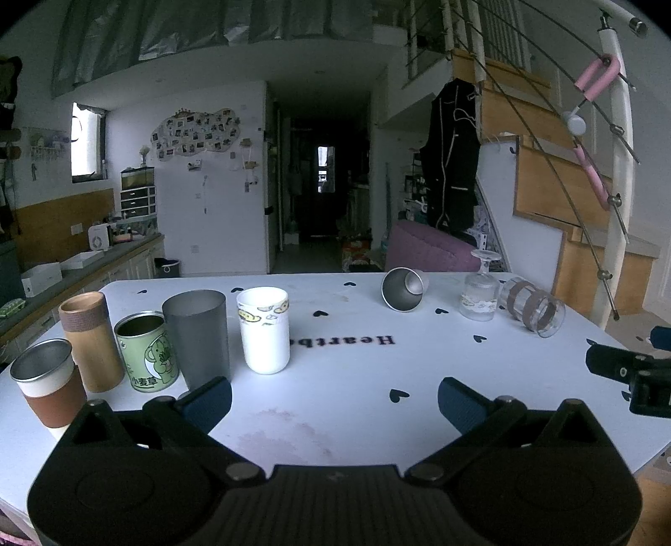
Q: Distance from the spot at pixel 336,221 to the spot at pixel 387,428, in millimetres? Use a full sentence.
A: The spot at pixel 336,221 lies at a distance from the spot at pixel 387,428 of about 4348mm.
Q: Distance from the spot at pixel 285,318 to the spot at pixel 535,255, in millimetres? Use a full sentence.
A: The spot at pixel 285,318 lies at a distance from the spot at pixel 535,255 of about 724mm.
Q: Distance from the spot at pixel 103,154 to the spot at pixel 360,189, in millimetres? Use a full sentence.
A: The spot at pixel 103,154 lies at a distance from the spot at pixel 360,189 of about 2978mm.
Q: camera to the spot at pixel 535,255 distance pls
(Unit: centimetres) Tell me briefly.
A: The depth of the spot at pixel 535,255 is 72.4cm.
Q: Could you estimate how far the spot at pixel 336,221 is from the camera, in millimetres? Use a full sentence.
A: The spot at pixel 336,221 lies at roughly 4433mm from the camera.
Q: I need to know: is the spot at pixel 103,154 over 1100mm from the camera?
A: Yep.
